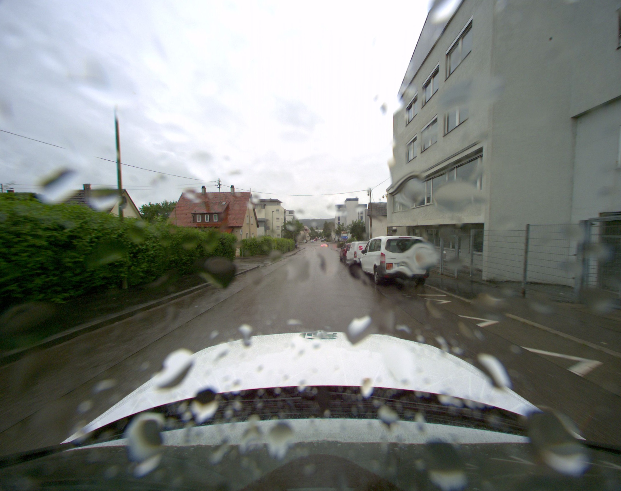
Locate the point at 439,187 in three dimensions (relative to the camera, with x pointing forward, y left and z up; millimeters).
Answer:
(20693, -11146, 4941)

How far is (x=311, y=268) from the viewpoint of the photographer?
15095mm

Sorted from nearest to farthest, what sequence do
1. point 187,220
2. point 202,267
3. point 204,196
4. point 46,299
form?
point 46,299 → point 202,267 → point 187,220 → point 204,196

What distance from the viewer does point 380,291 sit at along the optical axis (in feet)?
27.1

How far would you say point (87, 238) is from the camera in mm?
5965

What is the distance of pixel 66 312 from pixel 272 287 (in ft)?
17.4

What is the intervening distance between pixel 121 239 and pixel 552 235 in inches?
642

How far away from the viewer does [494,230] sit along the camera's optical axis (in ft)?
34.5

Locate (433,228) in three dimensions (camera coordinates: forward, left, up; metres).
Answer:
(19.99, -10.23, 1.37)

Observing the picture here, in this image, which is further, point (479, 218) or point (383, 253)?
point (479, 218)

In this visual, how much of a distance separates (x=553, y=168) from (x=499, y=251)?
392cm

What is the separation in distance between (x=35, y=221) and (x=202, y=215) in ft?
93.6

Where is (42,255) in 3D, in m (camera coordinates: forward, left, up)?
(5.01, 5.86, -0.24)

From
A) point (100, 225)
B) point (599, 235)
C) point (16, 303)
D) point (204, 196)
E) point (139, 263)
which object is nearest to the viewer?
point (16, 303)

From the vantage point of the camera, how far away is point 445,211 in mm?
14937

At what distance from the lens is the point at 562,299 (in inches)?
250

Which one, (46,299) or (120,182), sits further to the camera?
(120,182)

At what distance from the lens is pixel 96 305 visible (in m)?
6.38

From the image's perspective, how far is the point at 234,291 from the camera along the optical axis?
26.4ft

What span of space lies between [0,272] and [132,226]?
141 inches

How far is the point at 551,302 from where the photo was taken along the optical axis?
5971 millimetres

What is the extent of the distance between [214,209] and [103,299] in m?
27.6

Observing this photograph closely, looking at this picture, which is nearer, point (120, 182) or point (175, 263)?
point (120, 182)
